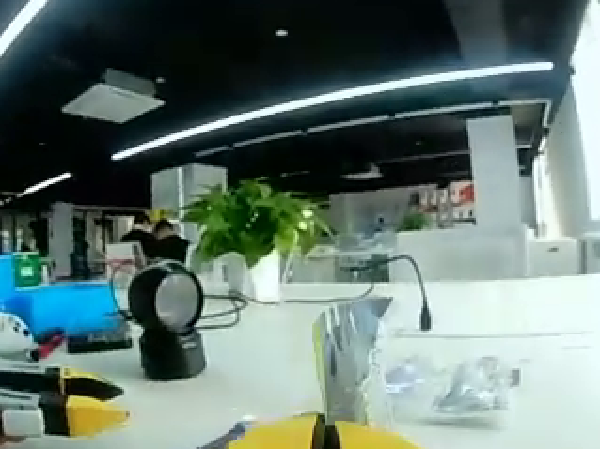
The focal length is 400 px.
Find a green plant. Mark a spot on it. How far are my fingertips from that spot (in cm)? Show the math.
Where the fingertips would meet: pixel (375, 389), depth: about 12.8 cm
Green plant: pixel (251, 218), depth: about 94.5 cm
Forward = object depth - fingertip depth = 94.5 - 12.8 = 81.7 cm
Right of the fingertips: about -23.1 cm
Down from the fingertips: about -7.4 cm
Straight-line distance = sqrt(forward^2 + right^2 + down^2) = sqrt(81.7^2 + (-23.1)^2 + (-7.4)^2) = 85.2 cm
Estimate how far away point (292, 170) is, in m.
5.610
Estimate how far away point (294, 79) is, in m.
3.958
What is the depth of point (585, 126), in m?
3.321
